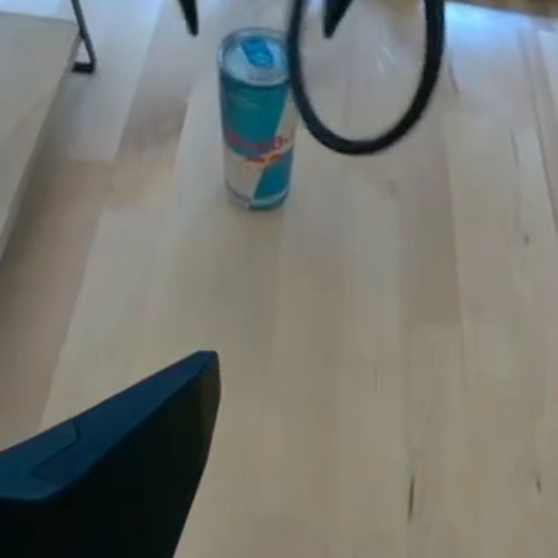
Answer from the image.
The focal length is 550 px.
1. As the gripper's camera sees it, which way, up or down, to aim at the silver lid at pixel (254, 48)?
Go up.
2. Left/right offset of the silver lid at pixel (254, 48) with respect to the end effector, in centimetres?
It comes to 6.5 cm to the left.
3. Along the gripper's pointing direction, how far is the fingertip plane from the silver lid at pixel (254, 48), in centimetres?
The silver lid at pixel (254, 48): 27.3 cm.
